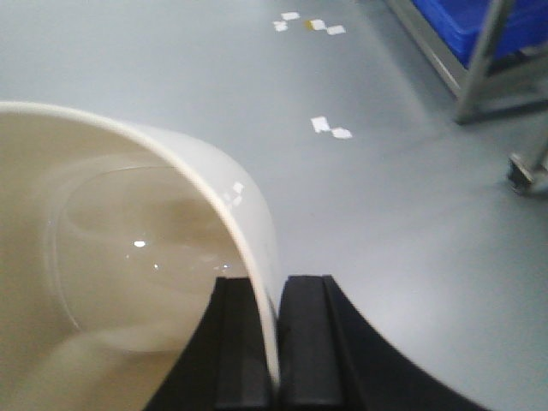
[request] Distance between pixel <250, 184> and the point at <128, 248> please
(Unit: inches)
[reply] 2.8 inches
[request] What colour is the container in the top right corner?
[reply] It is blue.
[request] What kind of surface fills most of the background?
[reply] A smooth grey floor
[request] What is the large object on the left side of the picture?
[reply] It is a pale, rounded, hollow object that looks like a cup or bowl.
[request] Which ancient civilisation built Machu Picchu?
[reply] The Inca
[request] What's the depth to the grey floor at <411, 223> in inches?
[reply] 48.7 inches
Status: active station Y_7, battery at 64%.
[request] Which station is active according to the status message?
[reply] Y_7
